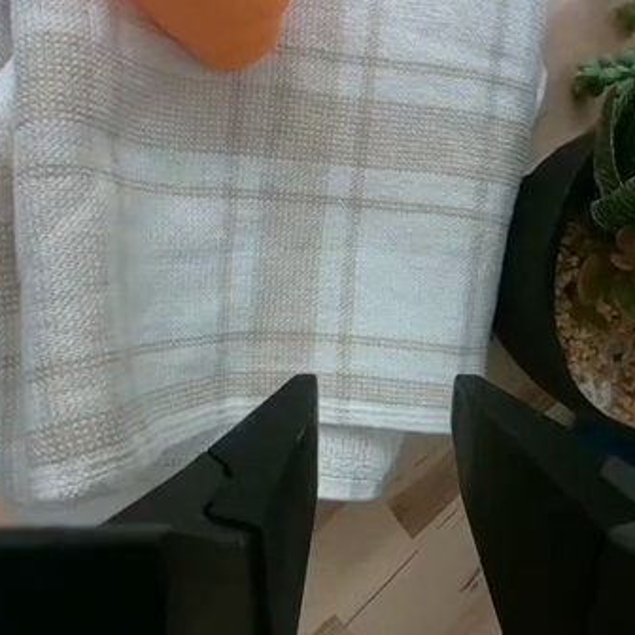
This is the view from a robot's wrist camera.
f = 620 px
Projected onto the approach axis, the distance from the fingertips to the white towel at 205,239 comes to 0.063 m.
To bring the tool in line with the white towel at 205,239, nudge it left.
